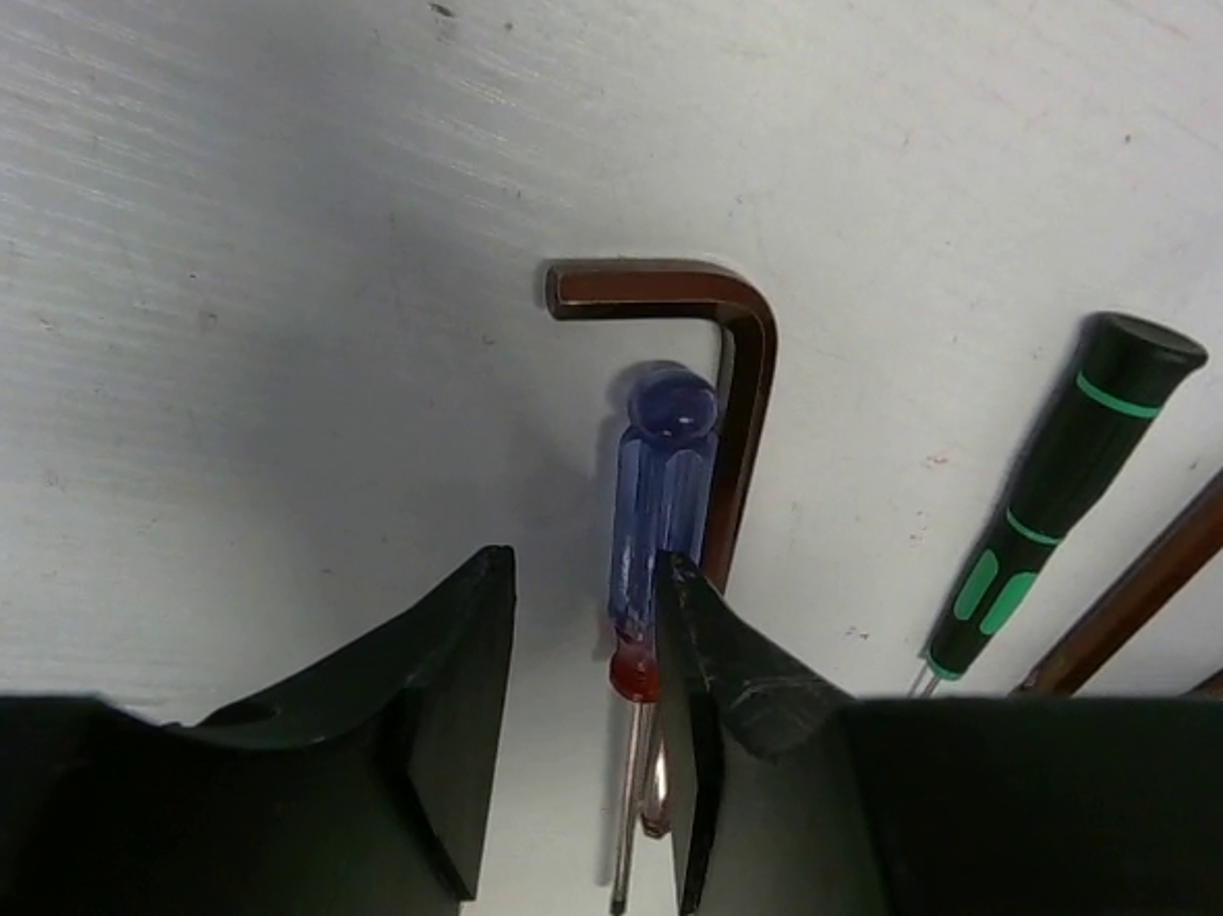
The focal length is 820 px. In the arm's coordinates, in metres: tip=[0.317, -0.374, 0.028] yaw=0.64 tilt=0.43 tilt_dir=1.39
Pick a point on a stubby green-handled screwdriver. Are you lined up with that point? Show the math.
Stubby green-handled screwdriver: at (1134, 363)
Spot straight below the gripper: (566, 534)
Gap right in the picture ≈ 0.108 m
Gap up in the picture ≈ 0.028 m
Picture right, in the arm's axes = (cos(yaw), sin(yaw)) = (cos(0.64), sin(0.64)) = (0.802, 0.597)
Picture up, in the arm's axes = (-sin(yaw), cos(yaw)) = (-0.597, 0.802)
Move = gap right * picture right + gap up * picture up = 0.108 * (0.802, 0.597) + 0.028 * (-0.597, 0.802) = (0.070, 0.087) m
Goal = tip + move = (0.317, -0.374) + (0.070, 0.087) = (0.387, -0.287) m
Distance to move = sqrt(0.070^2 + 0.087^2) = 0.112 m
Lined up (within 0.02 m)? 0.112 >= 0.02, so no
